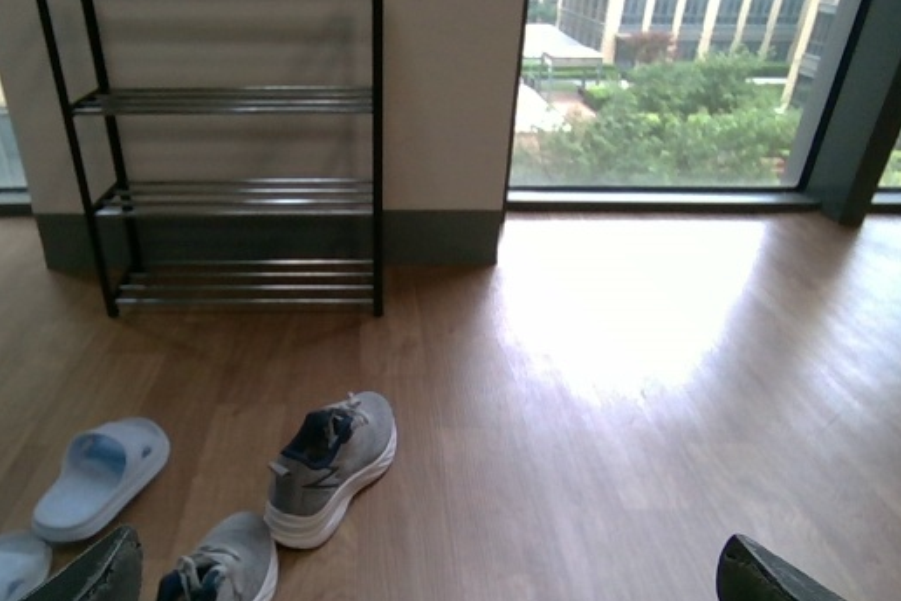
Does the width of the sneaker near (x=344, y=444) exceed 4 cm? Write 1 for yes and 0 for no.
1
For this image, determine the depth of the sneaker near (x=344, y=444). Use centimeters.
82
